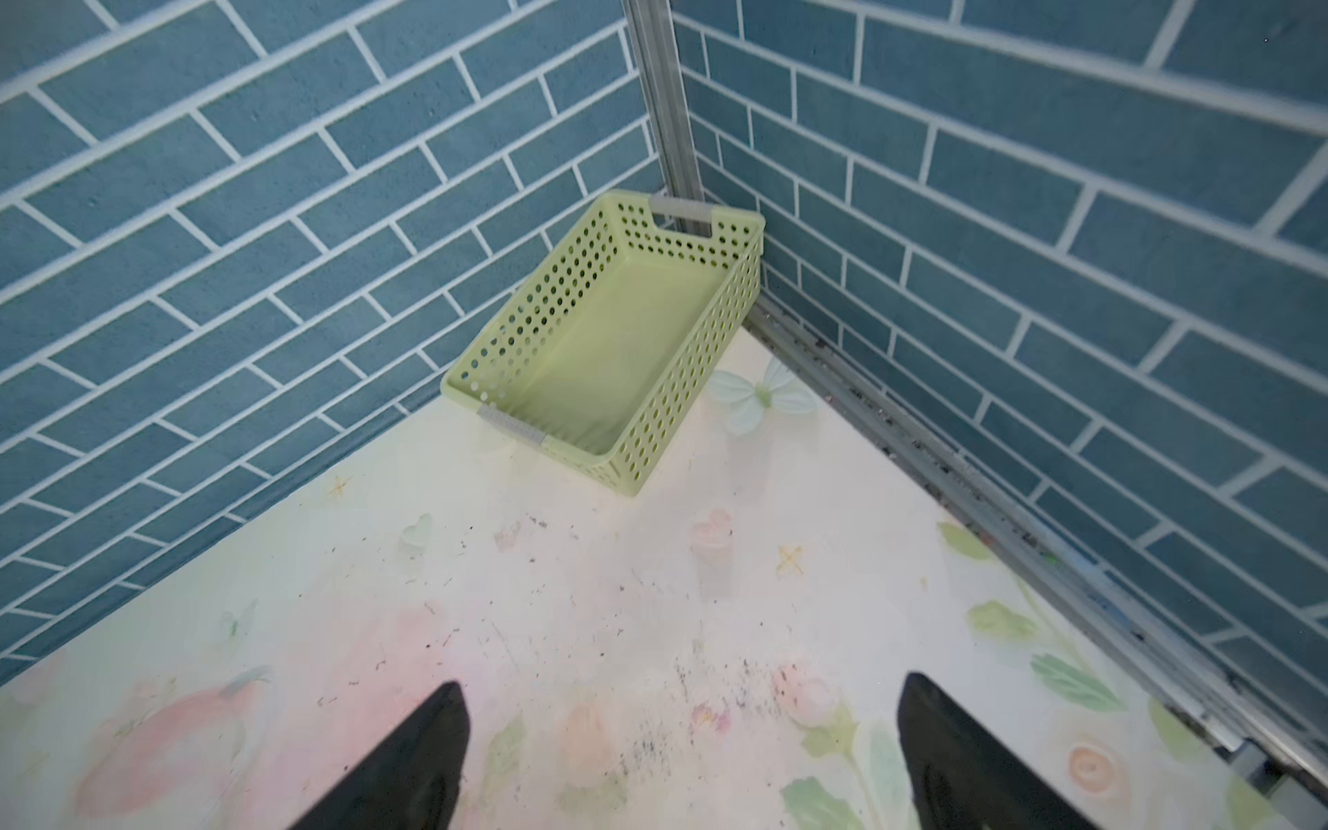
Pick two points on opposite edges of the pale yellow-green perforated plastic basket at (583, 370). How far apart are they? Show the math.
Real size ≈ 22.2 cm
Opposite edges: (539, 266), (711, 370)
Size in the image = √((711 − 539)² + (370 − 266)²) = 201 px
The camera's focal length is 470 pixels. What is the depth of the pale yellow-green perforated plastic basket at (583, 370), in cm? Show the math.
Depth = focal length × real size / size in the image = 470 × 22.2 / 201 = 51.9 cm
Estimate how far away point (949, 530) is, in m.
0.36
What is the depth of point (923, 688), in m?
0.09
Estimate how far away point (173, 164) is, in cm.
34.8
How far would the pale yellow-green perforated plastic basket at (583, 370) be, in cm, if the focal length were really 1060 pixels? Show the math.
Depth = focal length × real size / size in the image = 1060 × 22.2 / 201 = 117.1 cm
